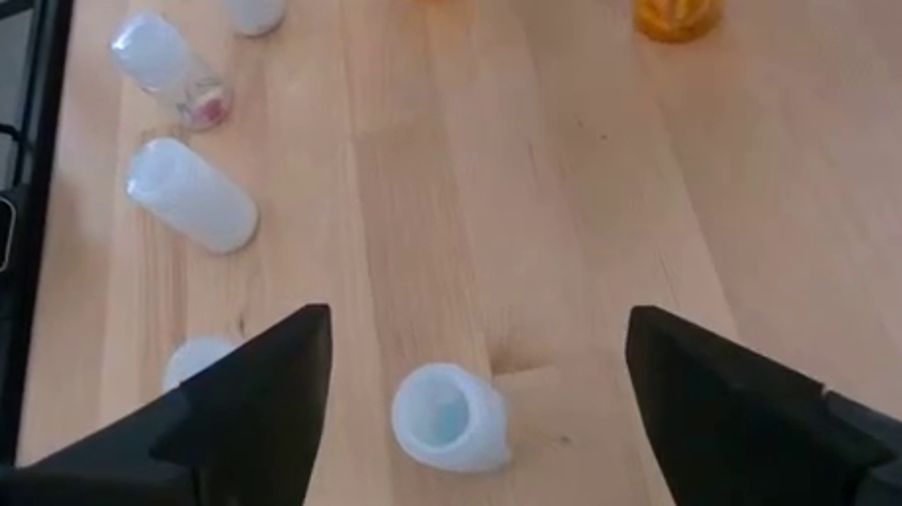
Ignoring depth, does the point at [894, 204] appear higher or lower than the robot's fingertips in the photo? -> Higher
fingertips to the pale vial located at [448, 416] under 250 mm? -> Yes
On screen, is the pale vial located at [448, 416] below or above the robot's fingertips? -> Below
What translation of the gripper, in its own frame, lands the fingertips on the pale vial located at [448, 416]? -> Left by 5 mm; down by 72 mm; forward by 71 mm
